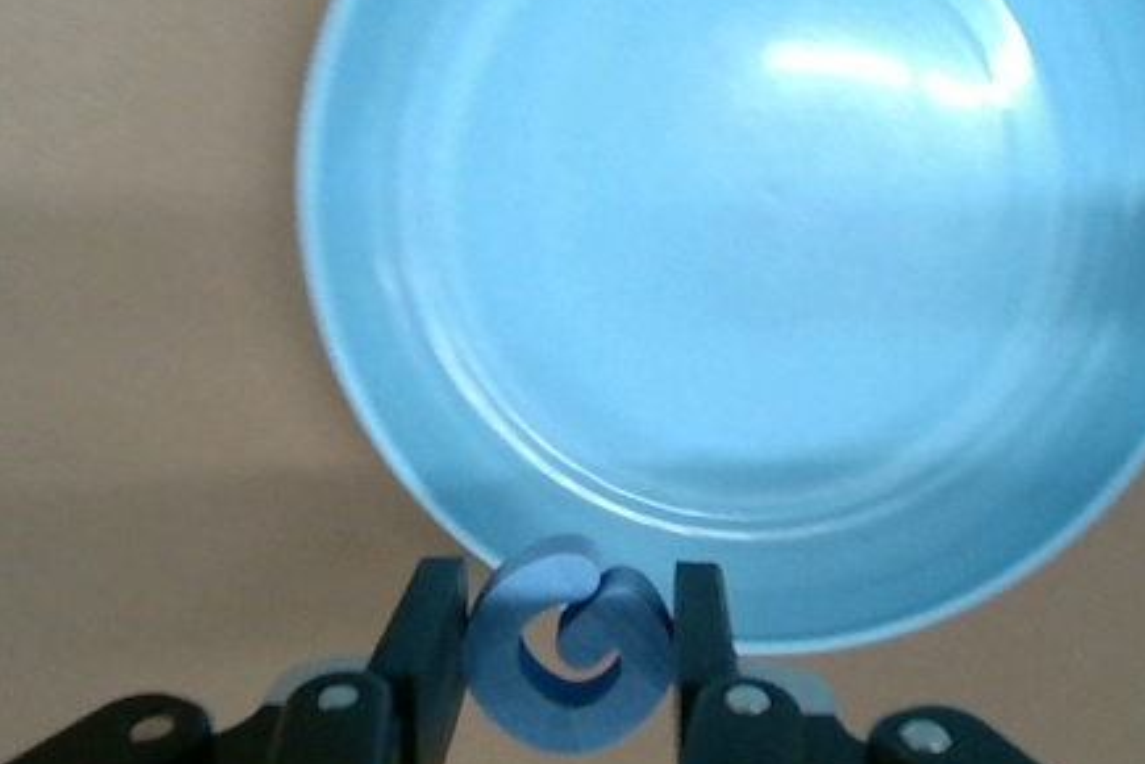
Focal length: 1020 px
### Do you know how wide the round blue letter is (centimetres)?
Maybe 3.1 centimetres.

